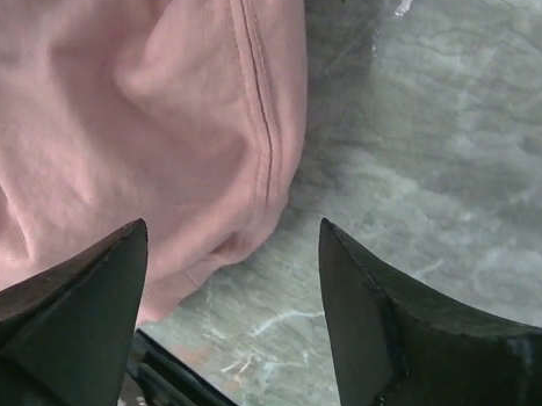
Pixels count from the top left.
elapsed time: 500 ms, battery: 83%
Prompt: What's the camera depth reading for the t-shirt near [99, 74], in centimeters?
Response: 15.0

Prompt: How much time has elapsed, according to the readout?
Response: 500 ms

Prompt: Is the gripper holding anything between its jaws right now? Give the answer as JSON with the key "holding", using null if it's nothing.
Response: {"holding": null}

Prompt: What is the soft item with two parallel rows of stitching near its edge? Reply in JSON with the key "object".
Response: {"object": "piece of fabric, possibly a garment"}

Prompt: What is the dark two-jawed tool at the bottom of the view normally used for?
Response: It is used for grasping and picking up objects.

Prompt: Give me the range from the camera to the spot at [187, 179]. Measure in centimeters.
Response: 16.3

